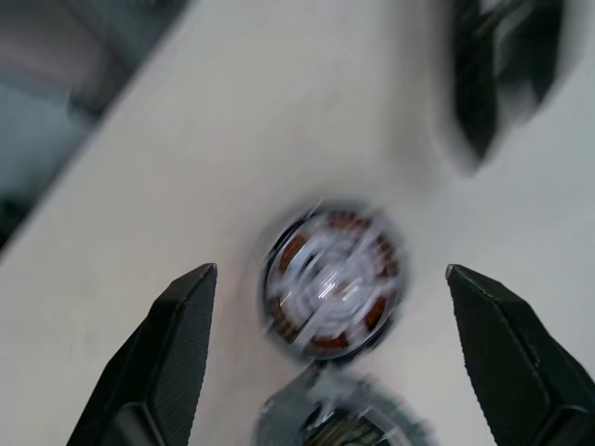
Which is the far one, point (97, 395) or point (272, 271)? point (272, 271)
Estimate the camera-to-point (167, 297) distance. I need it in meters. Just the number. 0.082
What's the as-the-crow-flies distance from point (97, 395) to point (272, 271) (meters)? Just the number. 0.115
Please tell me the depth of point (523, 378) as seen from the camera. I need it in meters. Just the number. 0.068
